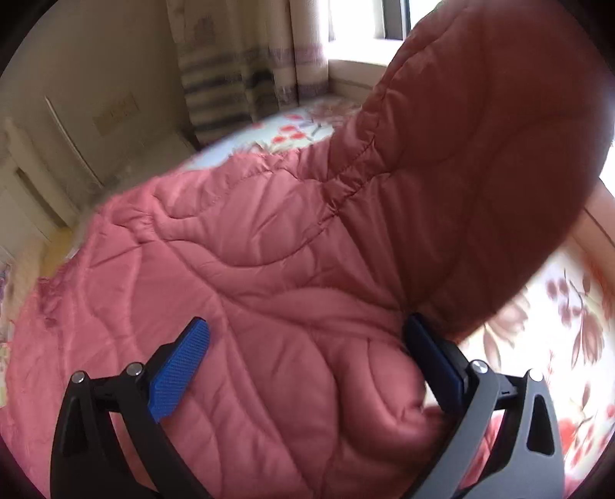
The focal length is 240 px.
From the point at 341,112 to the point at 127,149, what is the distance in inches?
31.93

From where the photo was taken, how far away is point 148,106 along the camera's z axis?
0.579 m

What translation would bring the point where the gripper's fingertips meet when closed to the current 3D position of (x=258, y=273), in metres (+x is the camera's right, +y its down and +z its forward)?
(-0.022, -0.025, -0.021)

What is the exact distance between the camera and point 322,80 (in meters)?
0.264

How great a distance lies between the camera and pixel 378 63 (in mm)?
204

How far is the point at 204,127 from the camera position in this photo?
20.96 inches

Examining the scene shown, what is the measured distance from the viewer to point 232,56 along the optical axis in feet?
1.296

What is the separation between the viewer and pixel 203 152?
0.768ft

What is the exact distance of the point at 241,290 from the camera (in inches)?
4.22

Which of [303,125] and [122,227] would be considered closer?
[122,227]

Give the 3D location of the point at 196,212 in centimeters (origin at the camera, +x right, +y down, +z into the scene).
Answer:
(-7.2, -2.6, 14.1)

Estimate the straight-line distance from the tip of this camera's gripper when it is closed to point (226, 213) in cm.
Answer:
7.6

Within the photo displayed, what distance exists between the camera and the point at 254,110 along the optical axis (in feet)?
1.420

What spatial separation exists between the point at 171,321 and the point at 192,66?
0.632 m

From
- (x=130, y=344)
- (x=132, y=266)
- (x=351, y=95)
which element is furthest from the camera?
(x=351, y=95)

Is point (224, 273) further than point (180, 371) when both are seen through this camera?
Yes

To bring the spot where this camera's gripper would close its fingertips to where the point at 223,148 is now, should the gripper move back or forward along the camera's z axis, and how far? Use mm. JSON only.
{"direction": "forward", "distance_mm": 100}

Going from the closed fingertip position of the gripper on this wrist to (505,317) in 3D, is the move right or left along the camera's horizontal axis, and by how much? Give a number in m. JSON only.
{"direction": "right", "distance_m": 0.112}

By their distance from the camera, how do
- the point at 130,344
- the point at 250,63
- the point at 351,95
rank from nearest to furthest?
the point at 130,344 < the point at 351,95 < the point at 250,63

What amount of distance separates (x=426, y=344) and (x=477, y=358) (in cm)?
4.2

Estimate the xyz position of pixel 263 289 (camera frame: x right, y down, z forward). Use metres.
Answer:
(-0.020, 0.017, 0.106)

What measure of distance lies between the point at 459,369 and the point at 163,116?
97.4 centimetres

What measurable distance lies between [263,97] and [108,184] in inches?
24.33

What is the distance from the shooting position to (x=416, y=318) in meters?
0.092

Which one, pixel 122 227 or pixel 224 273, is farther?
pixel 122 227

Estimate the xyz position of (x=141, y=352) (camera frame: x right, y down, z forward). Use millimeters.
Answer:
(-85, 51, 93)
